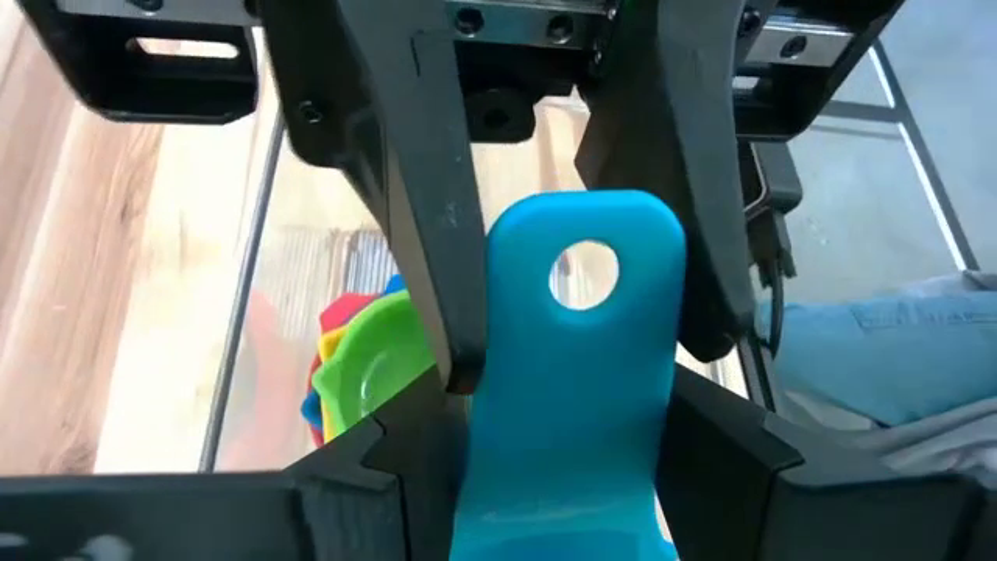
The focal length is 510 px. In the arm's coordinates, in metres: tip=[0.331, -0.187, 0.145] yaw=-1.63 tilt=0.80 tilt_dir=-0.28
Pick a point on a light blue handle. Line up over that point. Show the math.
Light blue handle: pixel (555, 504)
Where the gripper would land: (550, 373)
Gap right in the image ≈ -0.004 m
Gap up in the image ≈ -0.026 m
Image right, in the arm's axes = (cos(yaw), sin(yaw)) = (cos(-1.63), sin(-1.63)) = (-0.059, -0.998)
Image up, in the arm's axes = (-sin(yaw), cos(yaw)) = (0.998, -0.059)
Move = gap right × image right + gap up × image up = -0.004 × (-0.059, -0.998) + (-0.026) × (0.998, -0.059) = (-0.026, 0.006) m
New position = tip + move = (0.331, -0.187) + (-0.026, 0.006) = (0.305, -0.181) m
Distance to move = √((-0.026)² + 0.006²) = 0.027 m
Lined up before the move (within 0.02 m)? 0.027 ≥ 0.02, so no
